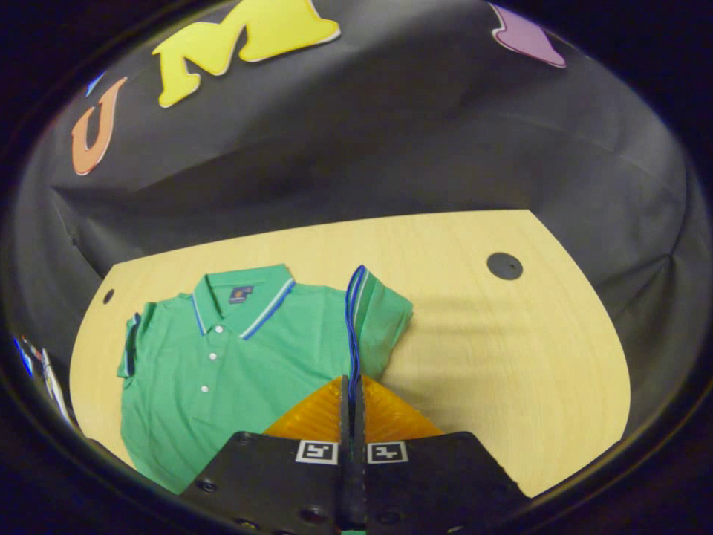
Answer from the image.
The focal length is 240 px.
How far from the camera would you say pixel x=465, y=266 is?
(A) 43.3 cm
(B) 29.8 cm
(B)
How far from the camera would you say pixel x=475, y=155 is?
(A) 13.9 cm
(B) 30.1 cm
(B)
How far from the camera would you say pixel x=341, y=267 is?
(A) 56.9 cm
(B) 10.4 cm
(C) 18.4 cm
(D) 32.3 cm
(D)
How far from the camera would you say pixel x=428, y=157 is?
(A) 51.5 cm
(B) 84.1 cm
(C) 31.6 cm
(C)
How far from the camera would you say pixel x=153, y=241 is?
(A) 27.2 cm
(B) 46.4 cm
(B)
How far from the camera would you say pixel x=469, y=411 is?
(A) 76.1 cm
(B) 7.6 cm
(C) 35.4 cm
(D) 16.4 cm
(D)
